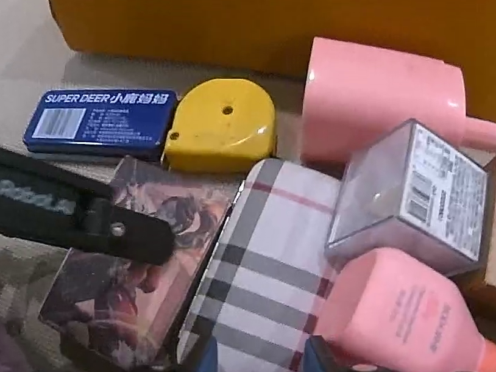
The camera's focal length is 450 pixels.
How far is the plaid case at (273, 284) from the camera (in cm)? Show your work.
Real size ≈ 4.6 cm
Endpoints: (206, 270), (324, 296)
Size in pixels = sqrt((324 - 206)^2 + (296 - 270)^2) = 121 px
Depth = focal length * real size / size in pixels = 450 * 4.6 / 121 = 17.1 cm
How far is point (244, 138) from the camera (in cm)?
20.8
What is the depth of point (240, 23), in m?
0.222
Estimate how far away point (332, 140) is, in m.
0.192
